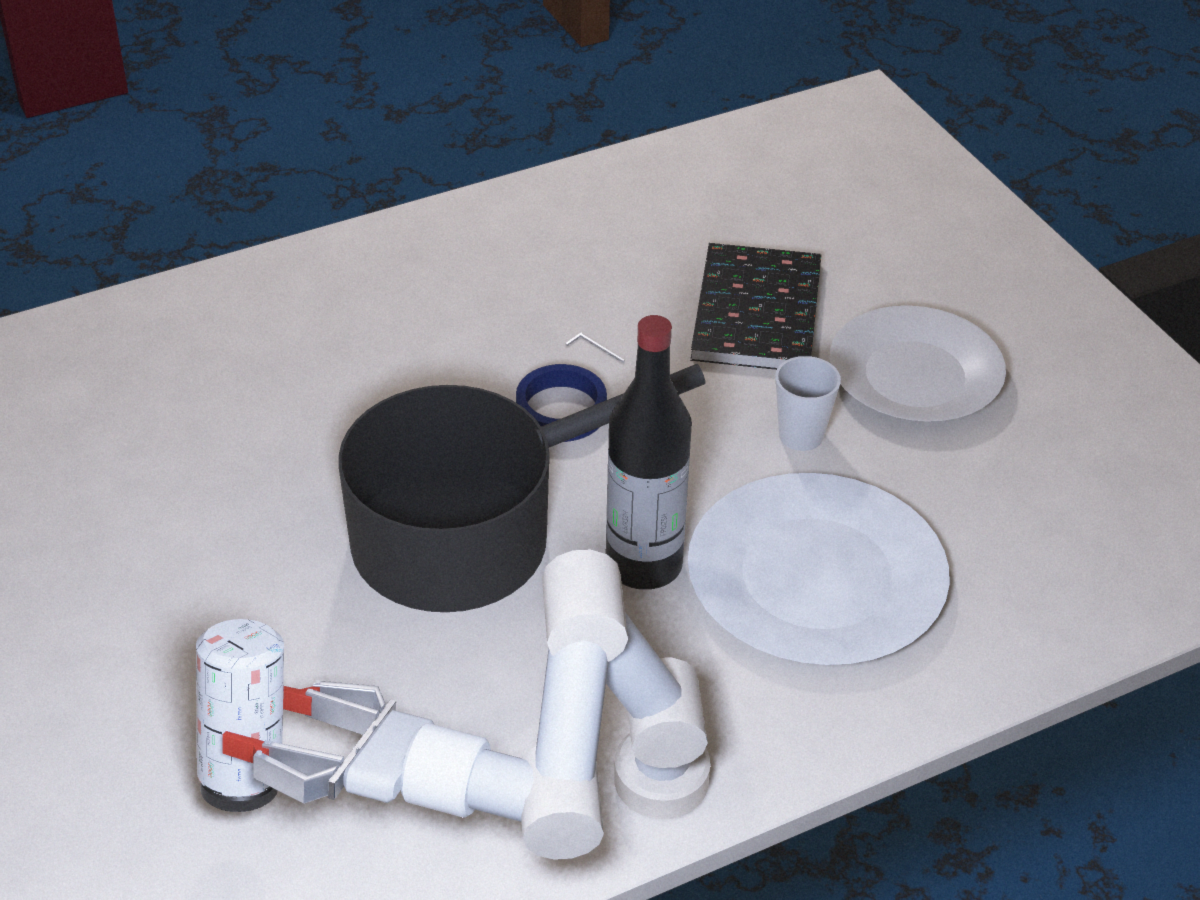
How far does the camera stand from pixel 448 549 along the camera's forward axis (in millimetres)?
1823

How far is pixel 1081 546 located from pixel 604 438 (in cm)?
49.6

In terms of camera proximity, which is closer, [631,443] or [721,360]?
[631,443]

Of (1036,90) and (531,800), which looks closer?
(531,800)

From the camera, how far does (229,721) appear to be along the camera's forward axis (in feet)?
5.245

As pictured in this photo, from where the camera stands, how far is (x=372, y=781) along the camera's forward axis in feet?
5.121

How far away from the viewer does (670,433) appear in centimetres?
178.1

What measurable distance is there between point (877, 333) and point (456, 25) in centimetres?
185.2

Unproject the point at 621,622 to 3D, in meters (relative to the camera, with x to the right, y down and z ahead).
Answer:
(0.017, 0.135, 1.545)

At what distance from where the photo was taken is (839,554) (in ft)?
6.374

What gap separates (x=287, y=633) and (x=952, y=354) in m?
0.792

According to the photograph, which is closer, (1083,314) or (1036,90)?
(1083,314)

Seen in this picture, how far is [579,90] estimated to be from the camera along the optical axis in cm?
364.1

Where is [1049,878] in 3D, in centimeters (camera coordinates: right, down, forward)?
(54.9, 52.4, 241.7)

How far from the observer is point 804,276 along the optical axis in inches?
88.04

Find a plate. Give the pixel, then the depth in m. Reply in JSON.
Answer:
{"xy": [818, 568], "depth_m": 1.929}

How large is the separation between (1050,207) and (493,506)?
1.738m

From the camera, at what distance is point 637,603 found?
1.898 metres
